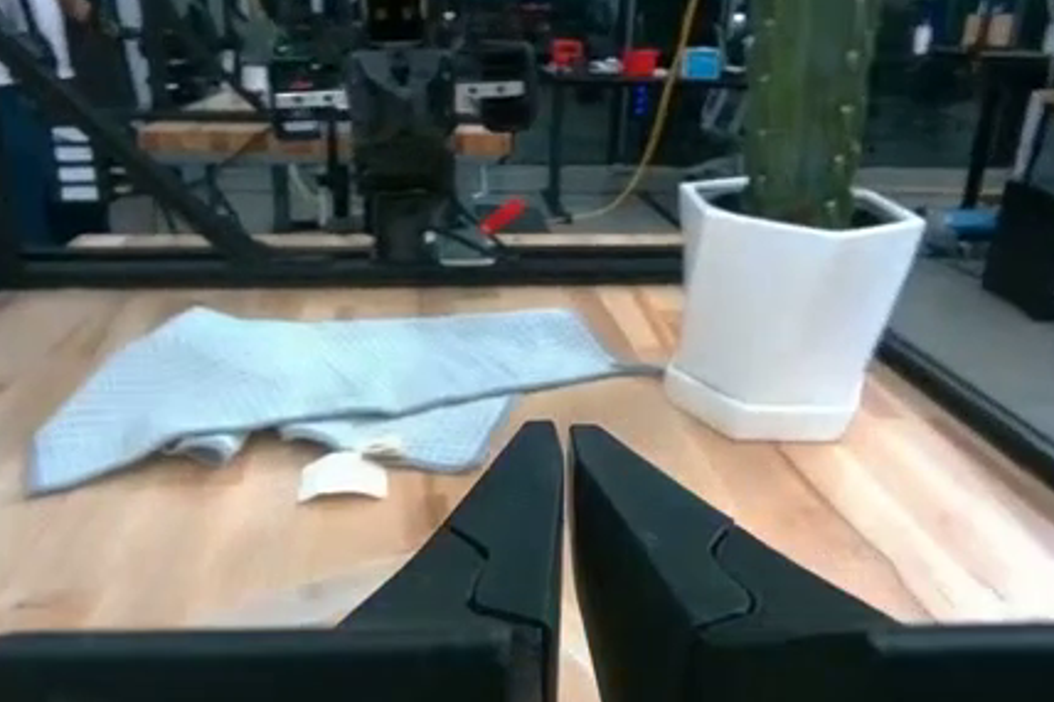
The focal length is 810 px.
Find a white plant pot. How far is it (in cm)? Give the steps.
Pixel: (791, 286)
Edge pixels: (686, 304), (885, 320)
Size in pixels = √((885 - 686)² + (320 - 304)²) = 200 px
Actual size ≈ 11.6 cm
Distance from the camera = focal length · actual size / size in pixels = 810 · 11.6 / 200 = 47.0 cm
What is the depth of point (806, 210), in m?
0.474
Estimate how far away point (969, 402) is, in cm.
52.2
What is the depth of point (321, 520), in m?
0.405
